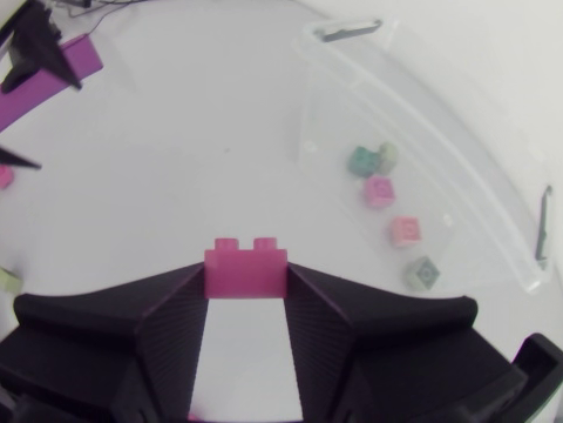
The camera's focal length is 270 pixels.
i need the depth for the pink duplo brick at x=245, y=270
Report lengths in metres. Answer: 0.098
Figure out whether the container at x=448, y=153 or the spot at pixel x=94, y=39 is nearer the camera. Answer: container at x=448, y=153
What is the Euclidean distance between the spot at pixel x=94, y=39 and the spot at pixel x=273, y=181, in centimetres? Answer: 57.3
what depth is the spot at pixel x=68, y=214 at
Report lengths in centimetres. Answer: 24.8
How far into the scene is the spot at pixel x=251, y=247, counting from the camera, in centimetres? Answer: 27.7
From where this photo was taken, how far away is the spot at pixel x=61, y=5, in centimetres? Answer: 52.9
